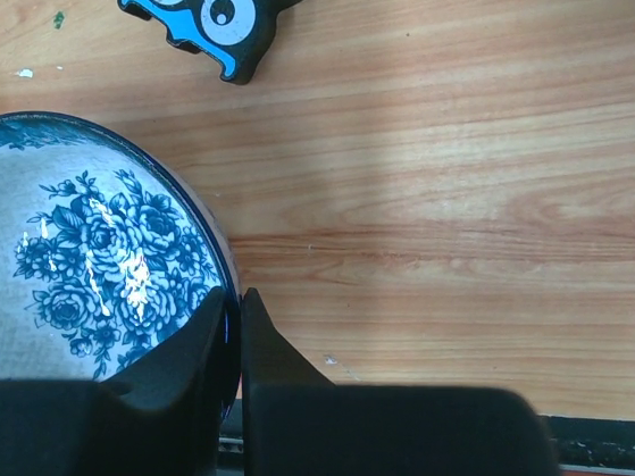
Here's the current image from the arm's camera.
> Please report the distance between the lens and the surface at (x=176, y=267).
16.9 cm from the camera.
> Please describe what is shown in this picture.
A dark gripper is positioned at the rim of a bowl with a blue floral pattern on a wood-grain surface, with a black and blue object bearing an eye design near the top.
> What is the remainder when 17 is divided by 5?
The remainder is 2
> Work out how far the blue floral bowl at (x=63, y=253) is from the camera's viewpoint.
Maybe 17.3 cm.
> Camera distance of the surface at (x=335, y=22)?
Depth: 16.2 cm.
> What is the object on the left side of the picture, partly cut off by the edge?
A bowl with blue flowers
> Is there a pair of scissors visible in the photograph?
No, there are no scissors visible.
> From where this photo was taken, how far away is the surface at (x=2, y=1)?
Roughly 17.2 cm.
